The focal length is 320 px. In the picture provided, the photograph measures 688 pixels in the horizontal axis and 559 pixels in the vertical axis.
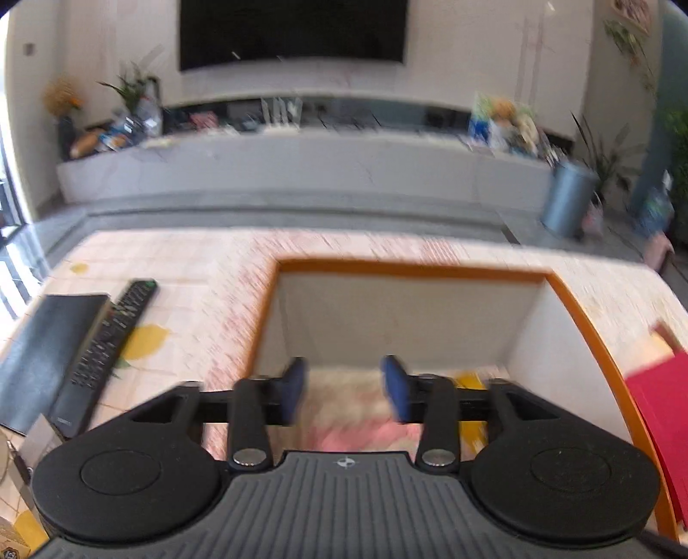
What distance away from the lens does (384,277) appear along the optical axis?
21.5 centimetres

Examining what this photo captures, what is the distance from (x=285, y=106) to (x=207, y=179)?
22.05 inches

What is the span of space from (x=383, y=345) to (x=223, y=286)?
0.205 meters

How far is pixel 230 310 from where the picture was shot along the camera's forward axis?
0.327m

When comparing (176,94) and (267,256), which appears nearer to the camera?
(267,256)

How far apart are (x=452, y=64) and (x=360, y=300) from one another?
1700 millimetres

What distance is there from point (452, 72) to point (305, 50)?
760 mm

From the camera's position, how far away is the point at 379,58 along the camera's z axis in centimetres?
126.1

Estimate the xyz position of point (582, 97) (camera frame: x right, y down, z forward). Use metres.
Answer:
(1.460, -1.160, 1.287)

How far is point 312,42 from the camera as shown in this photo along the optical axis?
1215 millimetres

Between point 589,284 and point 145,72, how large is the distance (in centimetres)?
218.7

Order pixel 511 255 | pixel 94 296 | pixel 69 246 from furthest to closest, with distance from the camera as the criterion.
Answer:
pixel 69 246, pixel 511 255, pixel 94 296

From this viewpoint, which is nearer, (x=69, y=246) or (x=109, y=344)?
(x=109, y=344)

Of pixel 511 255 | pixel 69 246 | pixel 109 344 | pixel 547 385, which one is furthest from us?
pixel 69 246

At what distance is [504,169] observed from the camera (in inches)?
56.60

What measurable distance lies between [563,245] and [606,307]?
1263 millimetres

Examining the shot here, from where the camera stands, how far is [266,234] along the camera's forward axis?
17.57 inches

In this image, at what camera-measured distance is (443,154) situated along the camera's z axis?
56.04 inches

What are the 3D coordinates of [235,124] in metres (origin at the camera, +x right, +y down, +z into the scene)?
(-0.596, -0.901, 1.550)

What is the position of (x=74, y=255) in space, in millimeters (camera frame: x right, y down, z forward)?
(-450, -54, 396)

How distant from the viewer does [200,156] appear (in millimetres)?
1451

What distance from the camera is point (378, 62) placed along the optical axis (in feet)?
4.428

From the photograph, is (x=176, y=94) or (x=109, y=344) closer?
(x=109, y=344)
